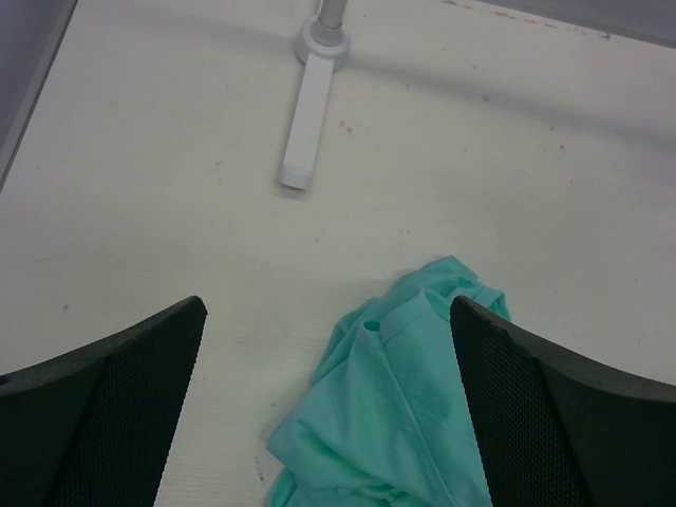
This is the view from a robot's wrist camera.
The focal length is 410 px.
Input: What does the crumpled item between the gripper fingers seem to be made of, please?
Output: Soft fabric
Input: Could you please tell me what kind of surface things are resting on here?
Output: A flat, whitish surface with small marks
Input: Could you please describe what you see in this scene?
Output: A crumpled teal cloth lies on a flat, whitish surface with small marks and specks on it. Near the top, a pole rises from a round base with a pale bar extending from it. Two dark gripper fingers come in from the lower left and lower right.
Input: The t-shirt at column 378, row 391 and the surface at column 649, row 245: which of them is farther from the lens?
Output: the surface at column 649, row 245
